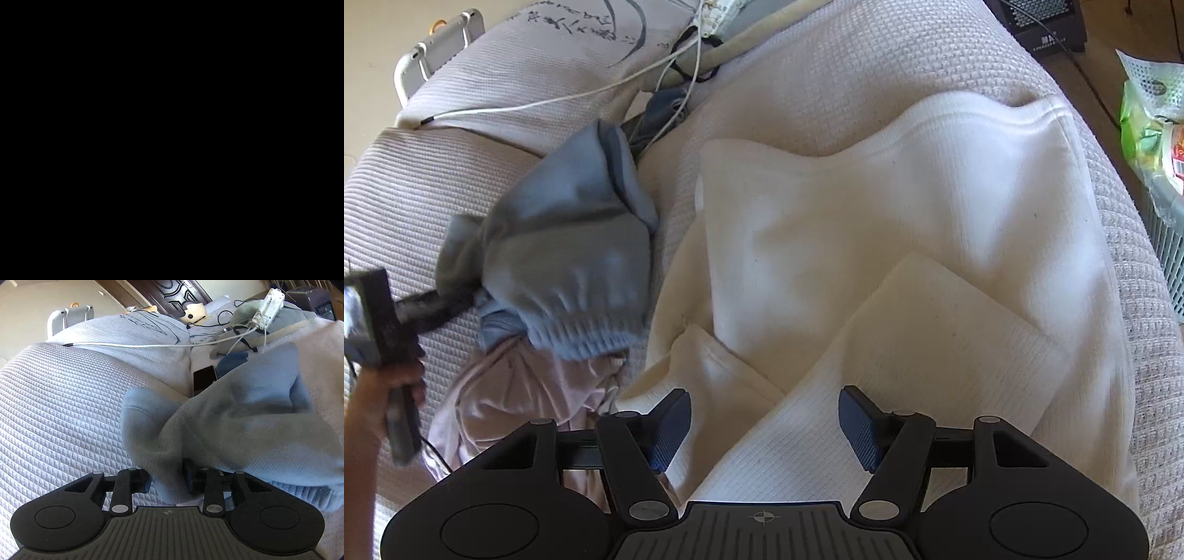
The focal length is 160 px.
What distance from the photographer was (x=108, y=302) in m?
1.192

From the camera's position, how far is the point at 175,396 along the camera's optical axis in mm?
363

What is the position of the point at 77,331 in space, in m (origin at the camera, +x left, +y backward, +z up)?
(0.319, -0.430, 0.328)

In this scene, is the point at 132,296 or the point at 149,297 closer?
the point at 132,296

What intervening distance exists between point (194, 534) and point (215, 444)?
99mm

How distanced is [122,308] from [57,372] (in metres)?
1.670

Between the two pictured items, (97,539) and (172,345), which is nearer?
(97,539)

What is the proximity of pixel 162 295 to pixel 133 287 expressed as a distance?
0.612m

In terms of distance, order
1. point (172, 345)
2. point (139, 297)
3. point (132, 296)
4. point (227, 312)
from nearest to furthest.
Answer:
point (172, 345), point (227, 312), point (132, 296), point (139, 297)

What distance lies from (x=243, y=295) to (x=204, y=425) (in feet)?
11.277

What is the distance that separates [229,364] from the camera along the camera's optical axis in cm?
42.5

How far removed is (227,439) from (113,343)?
1.493 feet

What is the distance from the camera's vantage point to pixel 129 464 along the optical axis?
7.84 inches

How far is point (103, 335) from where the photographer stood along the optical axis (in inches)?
17.95

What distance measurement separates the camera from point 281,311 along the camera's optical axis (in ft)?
1.060

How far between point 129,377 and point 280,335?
45.7 cm

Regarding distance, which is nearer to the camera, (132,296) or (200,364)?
(200,364)

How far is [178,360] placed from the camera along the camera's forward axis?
1.756ft

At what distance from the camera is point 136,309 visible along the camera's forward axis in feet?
3.771

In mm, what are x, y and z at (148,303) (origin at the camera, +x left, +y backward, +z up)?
(398, -2431, 2301)

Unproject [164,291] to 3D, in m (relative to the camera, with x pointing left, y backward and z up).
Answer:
(0.098, -2.381, 2.628)

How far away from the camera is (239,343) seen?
0.408 m

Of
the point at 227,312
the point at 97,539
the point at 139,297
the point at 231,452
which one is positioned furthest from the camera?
the point at 139,297
